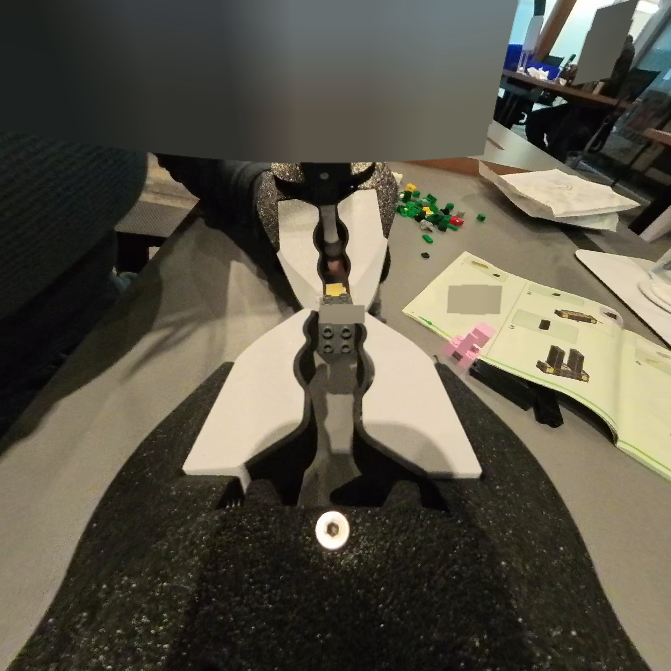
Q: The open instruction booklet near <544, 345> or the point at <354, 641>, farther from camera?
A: Looks like the open instruction booklet near <544, 345>.
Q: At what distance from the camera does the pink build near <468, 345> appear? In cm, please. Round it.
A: I'd say 23 cm.
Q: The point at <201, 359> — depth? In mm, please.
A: The depth is 201 mm.
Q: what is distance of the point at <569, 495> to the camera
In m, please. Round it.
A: 0.18 m from the camera.
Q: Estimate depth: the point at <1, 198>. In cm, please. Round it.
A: 13 cm.
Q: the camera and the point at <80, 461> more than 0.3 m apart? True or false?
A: False.
